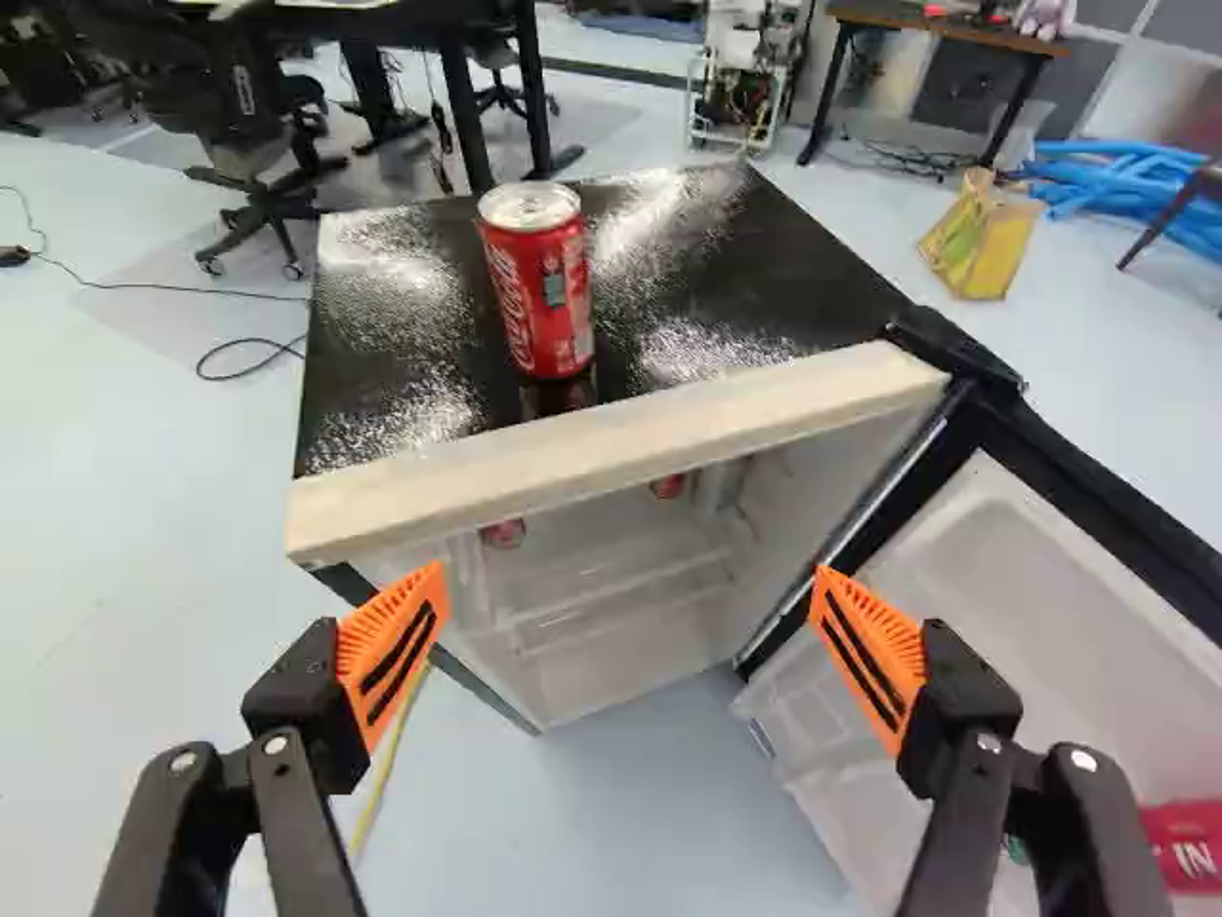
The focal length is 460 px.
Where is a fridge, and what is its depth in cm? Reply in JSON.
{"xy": [892, 459], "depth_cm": 39.9}
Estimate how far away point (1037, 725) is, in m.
0.346
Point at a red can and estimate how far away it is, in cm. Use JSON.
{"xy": [531, 230], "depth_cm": 24.6}
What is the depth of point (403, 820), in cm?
78.5
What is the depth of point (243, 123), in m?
1.353
